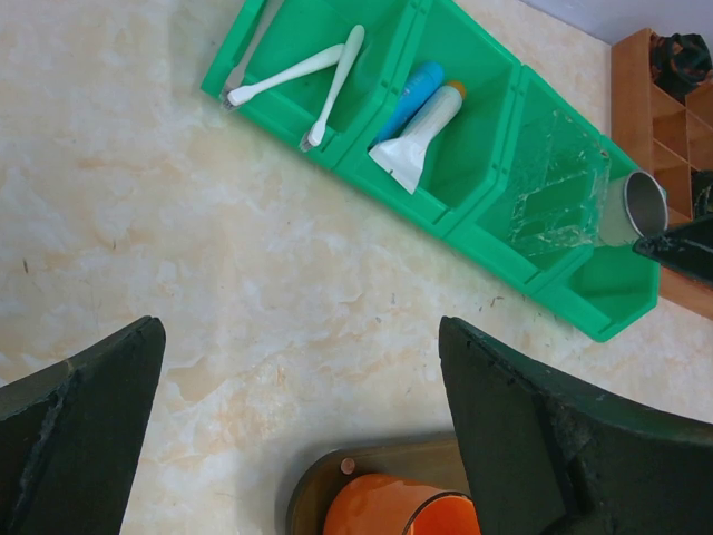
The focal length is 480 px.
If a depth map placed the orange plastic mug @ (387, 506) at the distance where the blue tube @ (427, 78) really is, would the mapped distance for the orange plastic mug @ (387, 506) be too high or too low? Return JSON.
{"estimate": "too high"}
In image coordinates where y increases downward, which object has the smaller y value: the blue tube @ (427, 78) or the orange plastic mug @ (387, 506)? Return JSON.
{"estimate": "the blue tube"}
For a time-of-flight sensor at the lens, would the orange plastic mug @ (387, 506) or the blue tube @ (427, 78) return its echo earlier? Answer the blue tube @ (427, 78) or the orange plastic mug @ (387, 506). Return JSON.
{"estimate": "the orange plastic mug"}
